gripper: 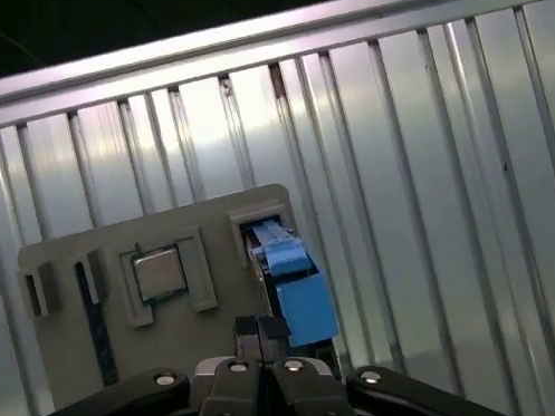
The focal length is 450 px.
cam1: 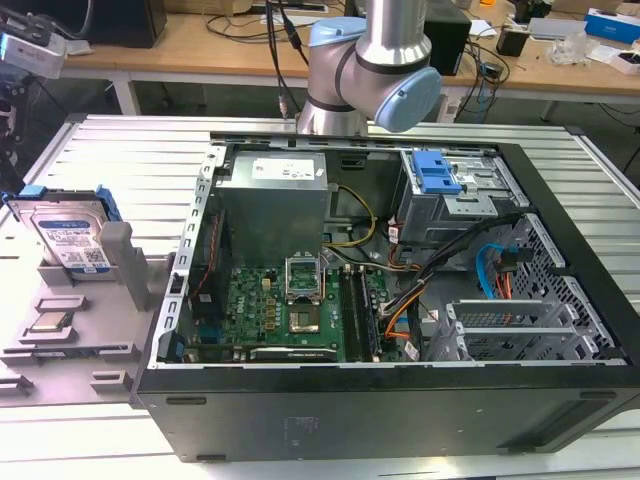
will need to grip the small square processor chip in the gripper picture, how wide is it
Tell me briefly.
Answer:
Close to 3.3 centimetres.
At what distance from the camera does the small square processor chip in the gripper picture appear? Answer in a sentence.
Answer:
That's 32.1 centimetres.
